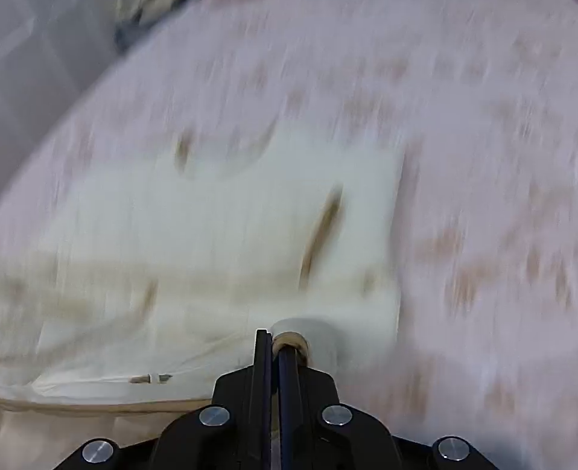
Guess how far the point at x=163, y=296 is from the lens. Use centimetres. 40.8 cm
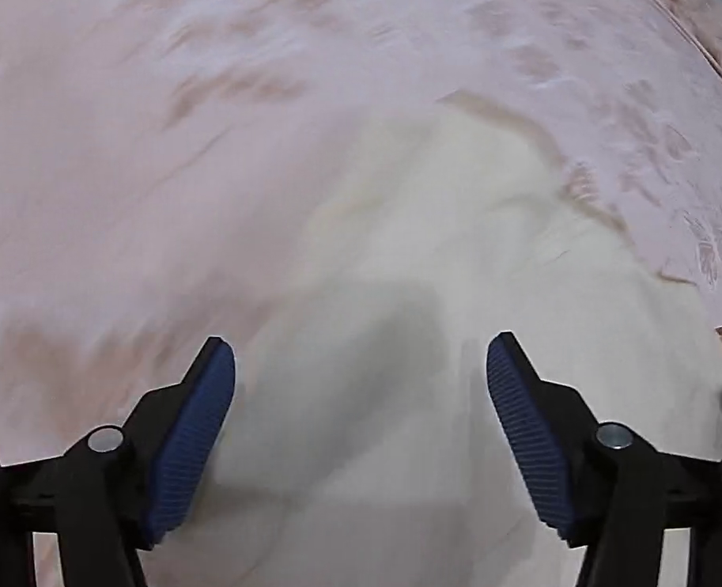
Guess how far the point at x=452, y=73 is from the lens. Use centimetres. 34.0 cm
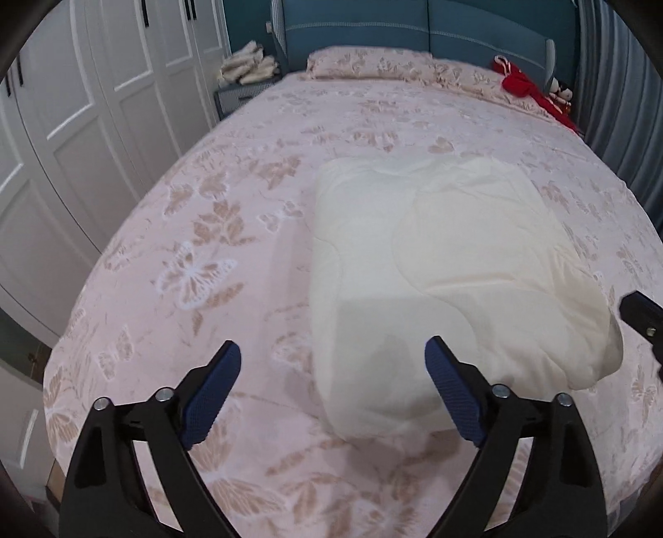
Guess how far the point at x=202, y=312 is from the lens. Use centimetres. 26.8 cm
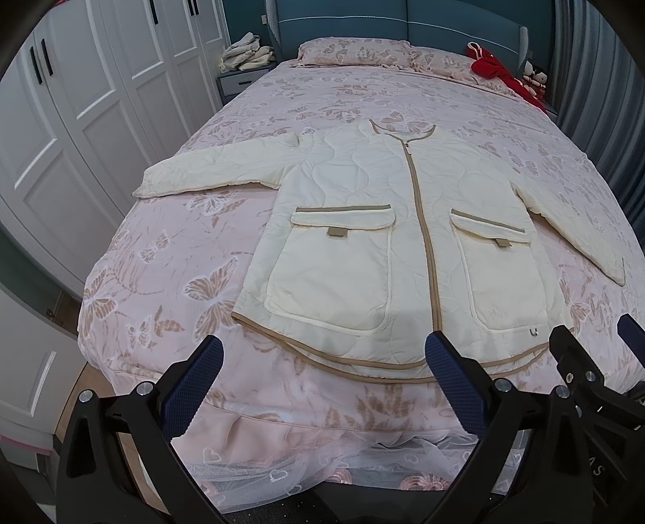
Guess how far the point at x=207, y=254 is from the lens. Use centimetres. 38.7 cm
